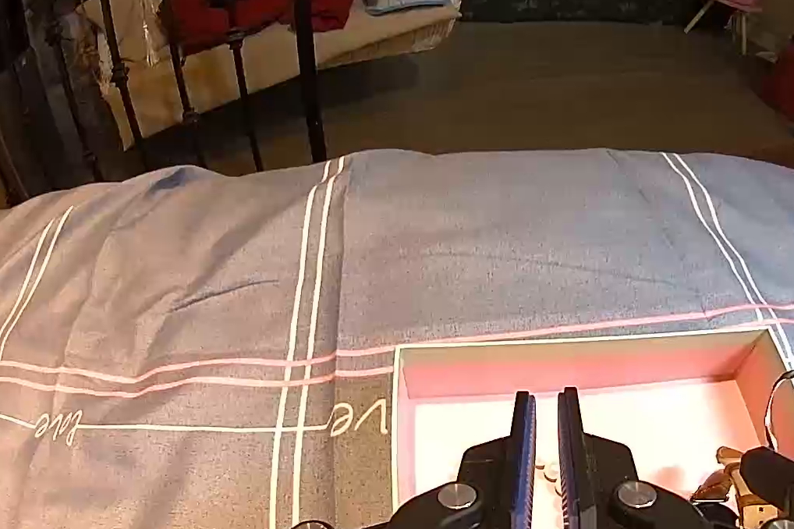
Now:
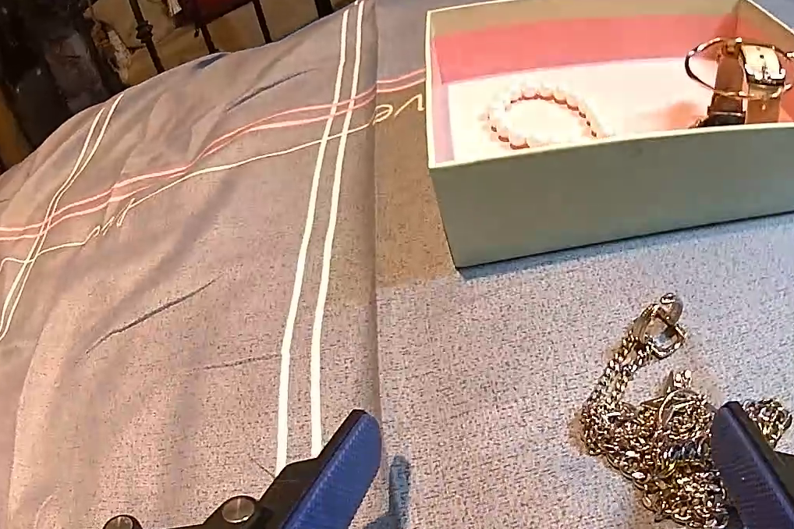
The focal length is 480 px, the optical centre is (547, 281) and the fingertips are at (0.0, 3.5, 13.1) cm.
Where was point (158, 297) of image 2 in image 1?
out of view
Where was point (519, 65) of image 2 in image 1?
[496, 390]
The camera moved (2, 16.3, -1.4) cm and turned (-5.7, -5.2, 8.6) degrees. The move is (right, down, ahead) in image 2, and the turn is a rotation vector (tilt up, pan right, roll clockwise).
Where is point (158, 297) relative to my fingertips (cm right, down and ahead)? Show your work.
Match in image 1: out of view, so can't triangulate
Depth by eye ~ 18.2 cm
Right of the camera ~ -19.5 cm
Down from the camera ~ 0.8 cm
From the fingertips = (right, down, depth) - fingertips = (-19.5, 0.8, 18.2) - (0.0, 3.5, 13.1) = (-19.5, -2.7, 5.1) cm
Is that point where the fingertips would close? no
